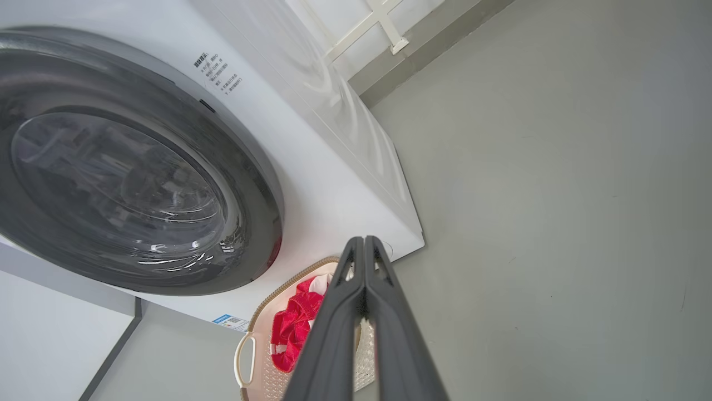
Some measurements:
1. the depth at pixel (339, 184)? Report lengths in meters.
0.431 m.
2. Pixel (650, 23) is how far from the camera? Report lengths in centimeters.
50.8 cm.
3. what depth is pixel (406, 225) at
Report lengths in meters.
0.515 m.
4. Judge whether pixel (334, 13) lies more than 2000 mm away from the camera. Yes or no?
No.
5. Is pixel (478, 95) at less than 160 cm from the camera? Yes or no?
Yes.
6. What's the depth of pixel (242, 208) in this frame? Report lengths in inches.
15.8 in.
